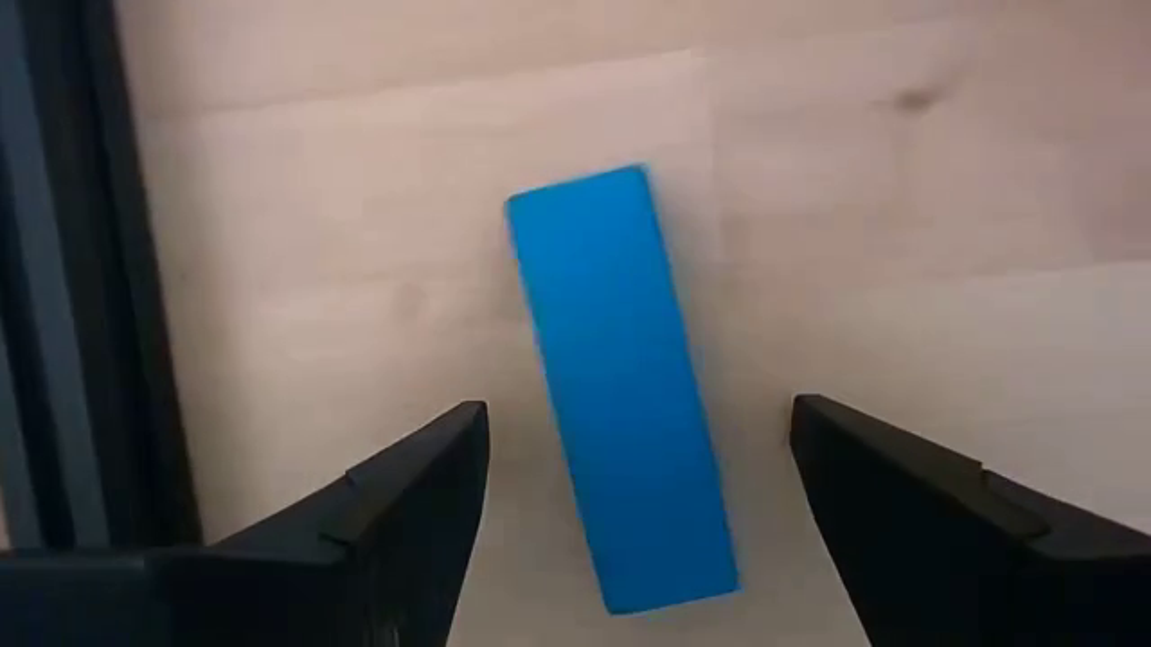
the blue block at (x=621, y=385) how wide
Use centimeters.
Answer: 2.4 cm
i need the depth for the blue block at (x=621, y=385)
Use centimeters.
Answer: 9.6 cm
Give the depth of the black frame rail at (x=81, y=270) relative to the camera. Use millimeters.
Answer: 101 mm
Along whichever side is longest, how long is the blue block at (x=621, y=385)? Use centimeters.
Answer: 7.3 cm
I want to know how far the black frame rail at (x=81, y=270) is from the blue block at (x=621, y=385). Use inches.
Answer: 3.8 in
